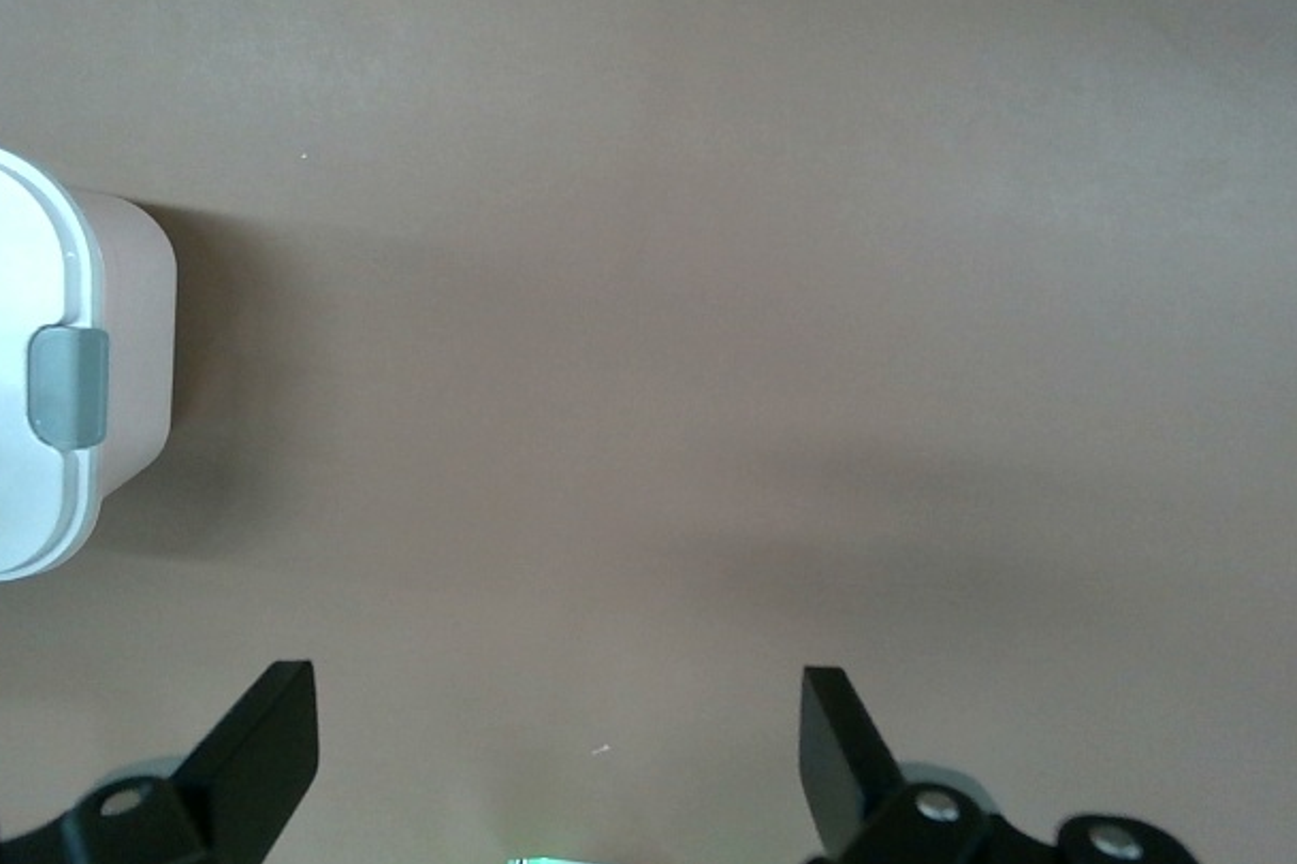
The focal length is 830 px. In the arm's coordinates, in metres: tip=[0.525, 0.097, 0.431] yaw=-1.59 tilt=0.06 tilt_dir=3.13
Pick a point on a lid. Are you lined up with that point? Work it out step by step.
Lid: at (22, 346)
Where the gripper would land: (600, 362)
Offset right in the picture: about -0.300 m
Offset up in the picture: about 0.036 m
Picture right, in the arm's axes = (cos(yaw), sin(yaw)) = (cos(-1.59), sin(-1.59)) = (-0.019, -1.000)
Picture up, in the arm's axes = (-sin(yaw), cos(yaw)) = (1.000, -0.019)
Move = offset right * picture right + offset up * picture up = -0.300 * (-0.019, -1.000) + 0.036 * (1.000, -0.019) = (0.042, 0.299) m
Target = tip + move = (0.525, 0.097) + (0.042, 0.299) = (0.567, 0.396) m
Distance to move = sqrt(0.042^2 + 0.299^2) = 0.302 m
Lined up (within 0.02 m)? 0.302 >= 0.02, so no
